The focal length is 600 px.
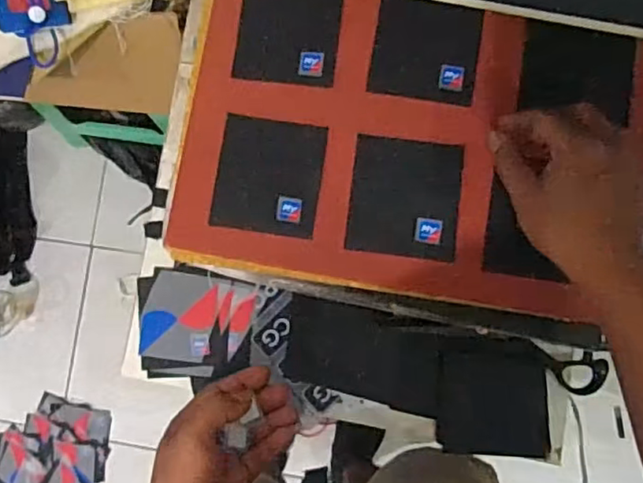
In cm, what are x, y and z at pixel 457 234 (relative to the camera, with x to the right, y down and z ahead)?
(11.1, -0.7, 51.5)

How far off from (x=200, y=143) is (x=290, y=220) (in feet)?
0.338

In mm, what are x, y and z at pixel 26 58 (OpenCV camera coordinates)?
(-336, -209, 651)

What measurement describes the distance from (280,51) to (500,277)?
26.8 centimetres

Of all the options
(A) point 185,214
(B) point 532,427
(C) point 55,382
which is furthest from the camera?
(C) point 55,382

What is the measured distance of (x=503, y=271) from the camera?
513 millimetres

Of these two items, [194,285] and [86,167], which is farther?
[86,167]

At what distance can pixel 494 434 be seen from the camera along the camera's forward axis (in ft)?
2.091

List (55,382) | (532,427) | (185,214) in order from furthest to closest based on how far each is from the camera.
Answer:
(55,382)
(532,427)
(185,214)

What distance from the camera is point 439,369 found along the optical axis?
639 mm

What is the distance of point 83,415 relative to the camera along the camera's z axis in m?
1.237

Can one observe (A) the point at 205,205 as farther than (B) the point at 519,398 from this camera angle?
No

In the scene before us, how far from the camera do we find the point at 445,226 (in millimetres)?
515

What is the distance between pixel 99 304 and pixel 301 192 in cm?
91.3

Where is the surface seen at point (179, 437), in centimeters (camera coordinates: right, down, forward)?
(-9.6, 13.1, 40.1)

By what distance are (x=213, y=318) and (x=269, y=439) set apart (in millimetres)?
210

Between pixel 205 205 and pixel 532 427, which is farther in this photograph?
pixel 532 427

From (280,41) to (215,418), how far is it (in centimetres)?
32.0

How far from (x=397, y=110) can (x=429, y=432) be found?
33.0cm

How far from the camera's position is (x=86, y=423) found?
123.5cm

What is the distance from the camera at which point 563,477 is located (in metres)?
1.226

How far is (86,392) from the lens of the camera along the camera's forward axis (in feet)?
4.134

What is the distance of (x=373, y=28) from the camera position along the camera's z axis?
0.521 meters
